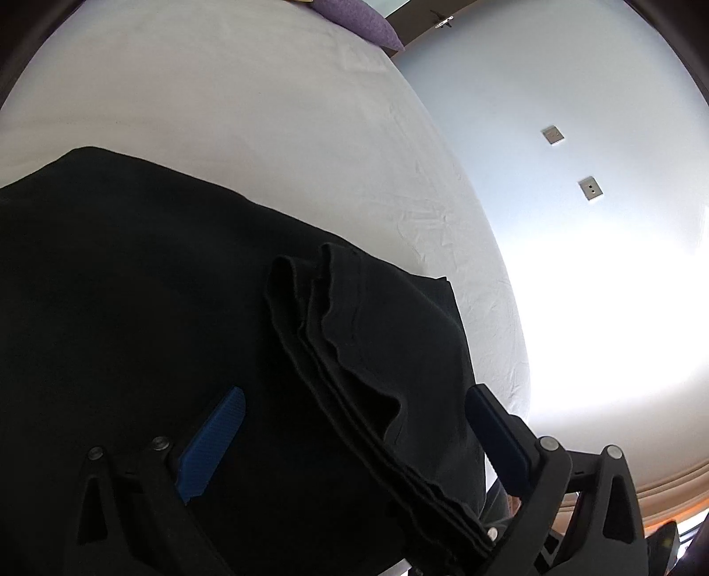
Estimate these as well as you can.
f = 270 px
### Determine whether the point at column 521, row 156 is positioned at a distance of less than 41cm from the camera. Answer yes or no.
No.

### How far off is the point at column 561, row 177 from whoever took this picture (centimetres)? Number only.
88.1

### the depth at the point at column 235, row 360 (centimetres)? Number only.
11.3

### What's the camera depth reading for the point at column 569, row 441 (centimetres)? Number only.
101.6

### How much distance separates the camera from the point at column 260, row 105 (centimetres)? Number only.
19.5

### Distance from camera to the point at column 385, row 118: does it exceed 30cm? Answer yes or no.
Yes.

